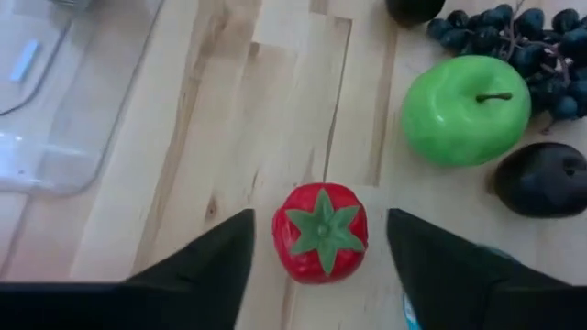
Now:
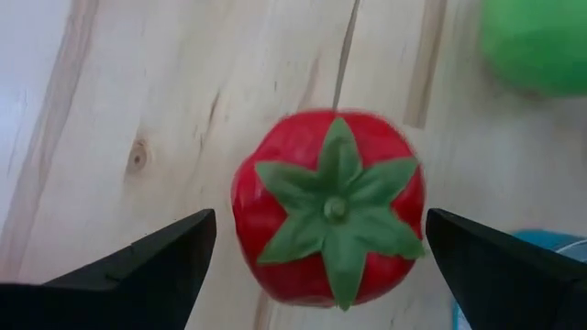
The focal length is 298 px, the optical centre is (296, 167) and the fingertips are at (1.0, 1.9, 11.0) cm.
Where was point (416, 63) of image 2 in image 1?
[371, 149]
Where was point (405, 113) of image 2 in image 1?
[367, 178]
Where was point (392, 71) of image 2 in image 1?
[357, 154]
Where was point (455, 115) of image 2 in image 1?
[396, 177]
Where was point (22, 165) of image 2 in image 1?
[147, 215]
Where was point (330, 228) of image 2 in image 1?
[320, 239]
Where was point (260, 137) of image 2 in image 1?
[285, 197]
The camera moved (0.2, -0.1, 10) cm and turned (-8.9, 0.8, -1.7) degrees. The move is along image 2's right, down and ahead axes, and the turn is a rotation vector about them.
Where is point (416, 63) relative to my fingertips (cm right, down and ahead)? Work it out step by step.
Match in image 1: (371, 149)
Lens distortion: small
Corrected for the turn = (371, 149) rotated by (8.9, -0.8, 1.7) degrees = (369, 104)
Disparity in x = 369 - 416 = -47 px
Pixels from centre = 369 - 296 = 73 px
Depth = (focal length * move right - pixels from centre * move ahead) / disparity = (298 * 0.2 - 73 * 10) / (-47) = (59.6 - 730) / (-47) = -670.4 / (-47) = 14.3 cm
Right of the camera = (x - centre x) * depth / focal length = (416 - 296) * 14.3 / 298 = 5.8 cm
Down from the camera = (y - centre y) * depth / focal length = (63 - 167) * 14.3 / 298 = -5.0 cm
From the fingertips = (right, down, depth) - fingertips = (5.8, -5.0, 14.3) - (1.0, 1.9, 11.0) = (4.8, -6.9, 3.3) cm
Between the fingers? no
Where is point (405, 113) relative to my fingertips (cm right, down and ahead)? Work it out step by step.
Match in image 1: (367, 178)
Lens distortion: small
Corrected for the turn = (367, 178) rotated by (8.9, -0.8, 1.7) degrees = (363, 134)
Disparity in x = 363 - 405 = -42 px
Pixels from centre = 363 - 296 = 67 px
Depth = (focal length * move right - pixels from centre * move ahead) / disparity = (298 * 0.2 - 67 * 10) / (-42) = (59.6 - 670) / (-42) = -610.4 / (-42) = 14.5 cm
Right of the camera = (x - centre x) * depth / focal length = (405 - 296) * 14.5 / 298 = 5.3 cm
Down from the camera = (y - centre y) * depth / focal length = (113 - 167) * 14.5 / 298 = -2.6 cm
From the fingertips = (right, down, depth) - fingertips = (5.3, -2.6, 14.5) - (1.0, 1.9, 11.0) = (4.3, -4.5, 3.5) cm
Between the fingers? no
